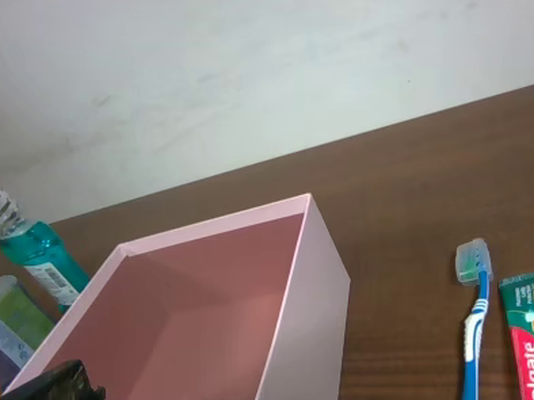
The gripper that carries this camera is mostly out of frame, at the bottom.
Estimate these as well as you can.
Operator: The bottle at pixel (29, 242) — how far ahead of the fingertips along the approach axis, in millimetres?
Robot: ~299 millimetres.
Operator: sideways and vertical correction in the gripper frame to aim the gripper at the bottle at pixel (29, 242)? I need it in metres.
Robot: Left 0.26 metres; down 0.12 metres.
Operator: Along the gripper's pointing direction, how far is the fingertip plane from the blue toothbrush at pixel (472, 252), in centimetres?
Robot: ~22 centimetres.
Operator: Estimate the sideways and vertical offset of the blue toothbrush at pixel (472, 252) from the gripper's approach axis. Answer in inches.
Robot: Right 5 inches; down 3 inches.
